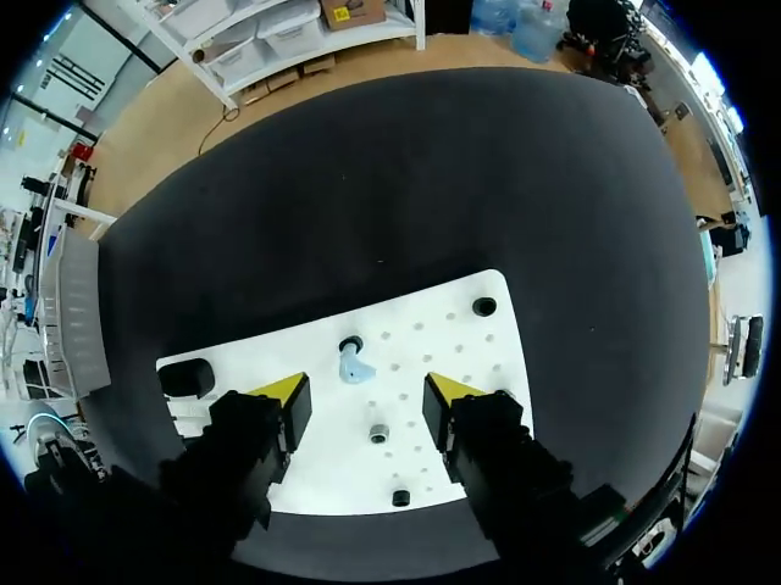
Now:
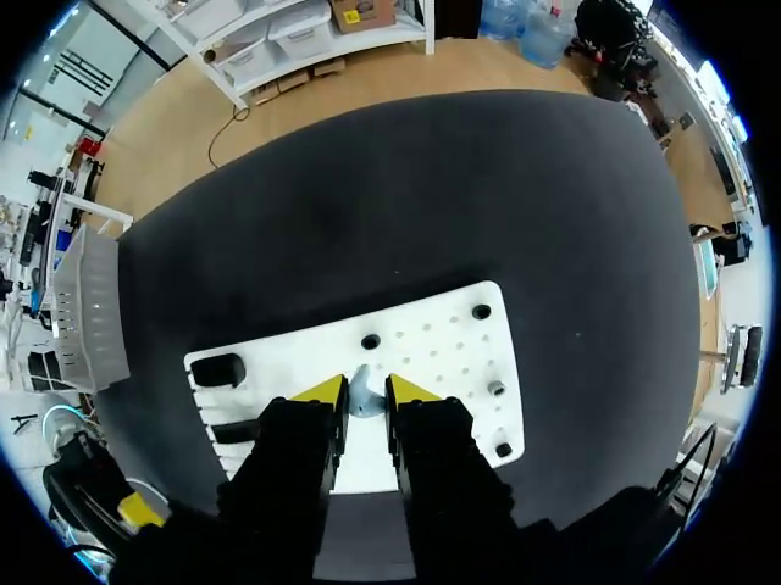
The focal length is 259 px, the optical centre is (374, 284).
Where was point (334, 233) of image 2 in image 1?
[311, 220]
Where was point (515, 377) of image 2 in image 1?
[525, 383]
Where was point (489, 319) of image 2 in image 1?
[494, 316]
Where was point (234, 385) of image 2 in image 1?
[204, 394]
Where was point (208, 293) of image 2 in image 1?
[180, 292]
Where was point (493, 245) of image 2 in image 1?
[494, 230]
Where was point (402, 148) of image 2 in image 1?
[387, 126]
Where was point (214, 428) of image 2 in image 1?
[186, 440]
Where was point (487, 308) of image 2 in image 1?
[491, 302]
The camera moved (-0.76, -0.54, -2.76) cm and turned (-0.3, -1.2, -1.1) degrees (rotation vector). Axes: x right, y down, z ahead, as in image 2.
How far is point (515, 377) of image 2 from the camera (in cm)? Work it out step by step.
Same point in image 1: (525, 383)
Lens distortion: too large to triangulate
Estimated depth ~ 16.6 cm
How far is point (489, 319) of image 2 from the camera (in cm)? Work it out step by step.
Same point in image 1: (494, 316)
Lens distortion: too large to triangulate
Estimated depth ~ 17.2 cm
